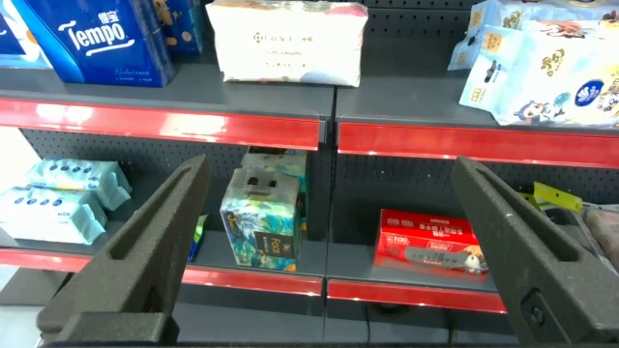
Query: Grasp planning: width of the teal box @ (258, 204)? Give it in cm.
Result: 13.4 centimetres
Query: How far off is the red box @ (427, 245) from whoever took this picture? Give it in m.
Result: 0.630 metres
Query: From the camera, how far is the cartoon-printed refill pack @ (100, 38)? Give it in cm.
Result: 41.4 centimetres
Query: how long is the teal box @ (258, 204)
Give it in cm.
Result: 20.4 centimetres
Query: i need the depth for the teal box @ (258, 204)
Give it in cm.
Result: 56.8 centimetres
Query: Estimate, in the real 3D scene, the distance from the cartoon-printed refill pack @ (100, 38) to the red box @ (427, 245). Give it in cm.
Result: 63.2 centimetres
